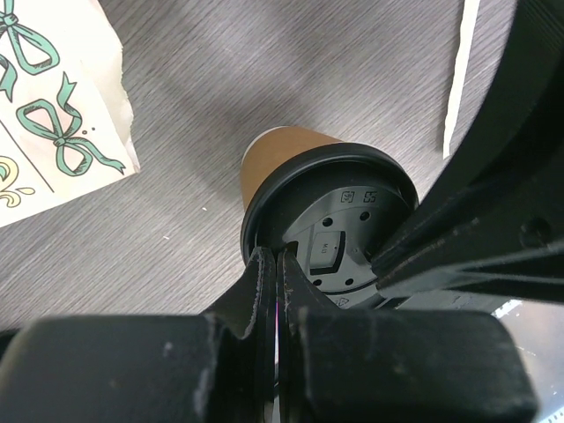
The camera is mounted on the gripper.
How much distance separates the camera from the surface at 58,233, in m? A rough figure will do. 0.23 meters.
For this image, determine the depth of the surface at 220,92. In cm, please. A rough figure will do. 21 centimeters.
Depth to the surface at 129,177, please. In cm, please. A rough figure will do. 22 centimeters.
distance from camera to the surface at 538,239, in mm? 87 millimeters.
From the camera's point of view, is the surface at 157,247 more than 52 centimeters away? Nope.
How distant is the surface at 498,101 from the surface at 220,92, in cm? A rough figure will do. 16 centimeters.
